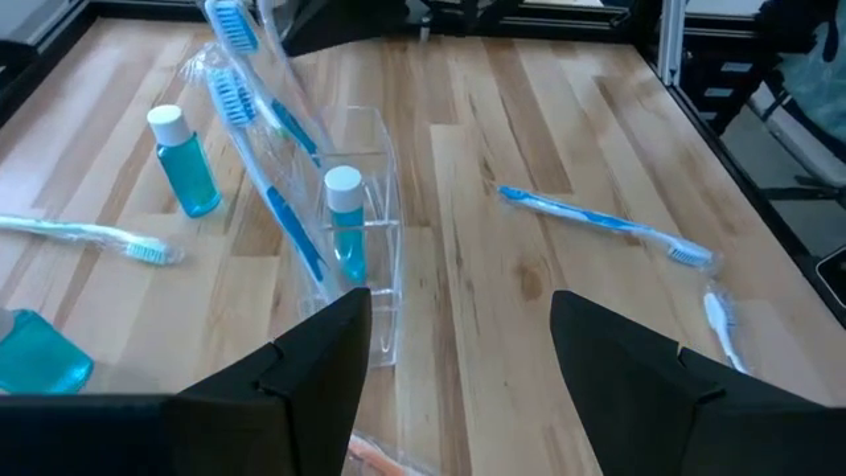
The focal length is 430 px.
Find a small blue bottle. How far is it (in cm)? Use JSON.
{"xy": [180, 152], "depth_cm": 31.0}
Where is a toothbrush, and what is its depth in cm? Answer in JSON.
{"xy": [685, 251], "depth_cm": 36.1}
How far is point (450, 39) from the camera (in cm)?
58.5
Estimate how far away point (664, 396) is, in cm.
6.5
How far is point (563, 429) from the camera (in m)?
0.27
